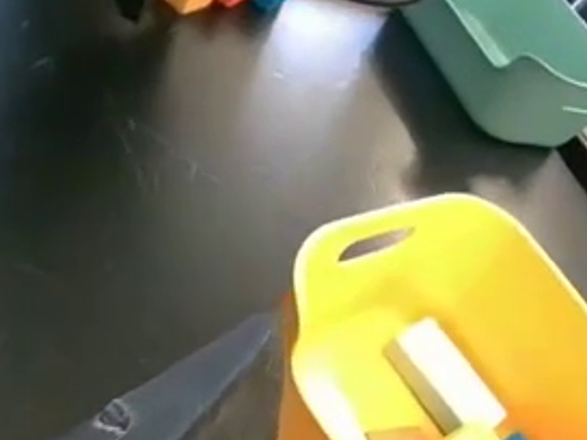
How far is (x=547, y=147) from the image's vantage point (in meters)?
0.594

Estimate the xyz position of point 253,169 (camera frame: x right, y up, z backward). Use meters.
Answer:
(-0.020, 0.027, -0.386)

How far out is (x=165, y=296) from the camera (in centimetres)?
30.7

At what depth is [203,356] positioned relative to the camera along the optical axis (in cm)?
9.2

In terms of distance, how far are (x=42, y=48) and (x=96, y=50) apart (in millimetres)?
28

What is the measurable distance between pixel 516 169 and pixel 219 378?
19.54 inches

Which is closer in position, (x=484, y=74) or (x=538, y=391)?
(x=538, y=391)

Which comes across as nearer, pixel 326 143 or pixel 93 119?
pixel 93 119

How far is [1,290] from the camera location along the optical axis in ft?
0.903

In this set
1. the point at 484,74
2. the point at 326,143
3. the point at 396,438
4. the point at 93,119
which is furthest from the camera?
the point at 484,74

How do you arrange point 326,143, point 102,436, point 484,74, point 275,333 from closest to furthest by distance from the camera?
point 102,436 → point 275,333 → point 326,143 → point 484,74

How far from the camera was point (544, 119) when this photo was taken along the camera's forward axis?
543 mm

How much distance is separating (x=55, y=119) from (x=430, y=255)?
0.182 m

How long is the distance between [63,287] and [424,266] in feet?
0.511

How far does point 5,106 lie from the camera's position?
0.334 meters

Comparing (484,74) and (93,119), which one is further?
(484,74)

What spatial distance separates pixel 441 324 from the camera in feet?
1.156

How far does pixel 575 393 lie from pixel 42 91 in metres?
0.283

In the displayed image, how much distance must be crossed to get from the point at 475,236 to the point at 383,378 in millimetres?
79

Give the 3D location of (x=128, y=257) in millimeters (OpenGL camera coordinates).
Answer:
(-67, -16, -311)

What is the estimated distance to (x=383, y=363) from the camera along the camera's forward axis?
32.9 cm

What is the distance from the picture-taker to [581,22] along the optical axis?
60.4cm

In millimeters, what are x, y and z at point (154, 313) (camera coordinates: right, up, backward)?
(-55, -38, -299)
